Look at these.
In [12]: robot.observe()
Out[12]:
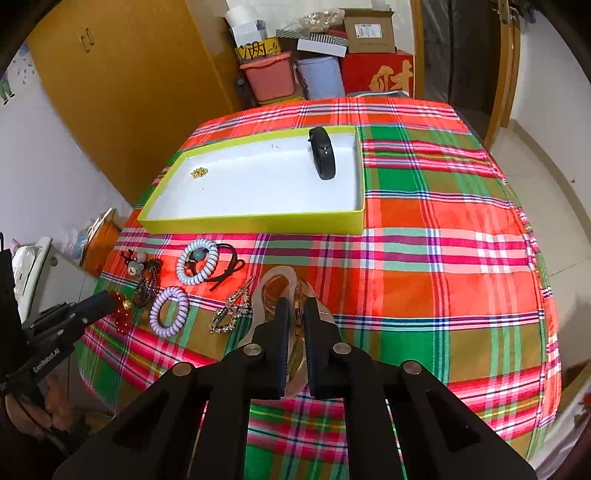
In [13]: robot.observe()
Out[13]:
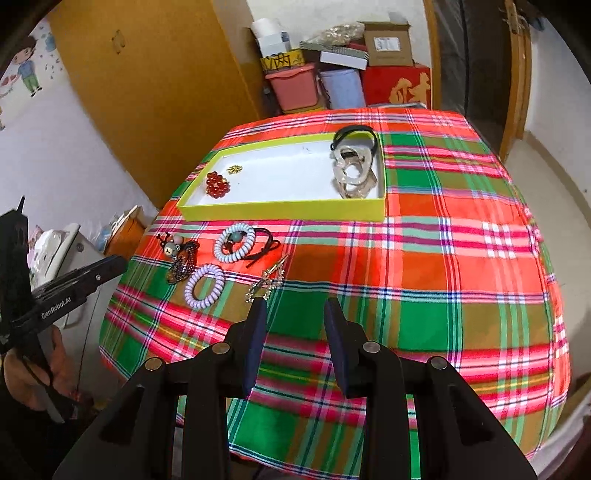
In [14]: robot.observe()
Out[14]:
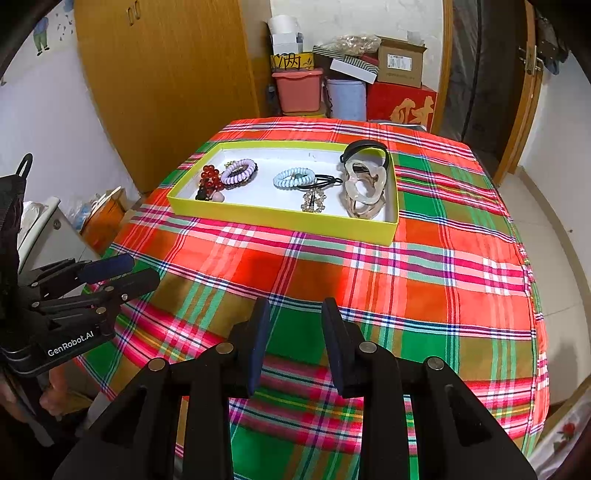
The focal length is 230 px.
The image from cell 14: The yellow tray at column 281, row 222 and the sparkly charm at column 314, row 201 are 5.6 centimetres apart.
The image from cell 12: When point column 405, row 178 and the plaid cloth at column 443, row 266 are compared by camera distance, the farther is point column 405, row 178.
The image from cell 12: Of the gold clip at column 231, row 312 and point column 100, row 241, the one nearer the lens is the gold clip at column 231, row 312.
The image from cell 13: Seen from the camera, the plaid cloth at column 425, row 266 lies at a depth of 18.7 centimetres.
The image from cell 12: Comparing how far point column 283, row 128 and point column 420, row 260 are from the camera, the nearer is point column 420, row 260.
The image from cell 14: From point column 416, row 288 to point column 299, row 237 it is 12.9 centimetres.
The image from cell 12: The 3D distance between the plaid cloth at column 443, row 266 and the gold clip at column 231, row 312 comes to 19.3 centimetres.
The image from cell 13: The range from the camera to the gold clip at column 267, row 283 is 22.1 centimetres.
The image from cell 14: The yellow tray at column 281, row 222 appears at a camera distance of 23.9 centimetres.
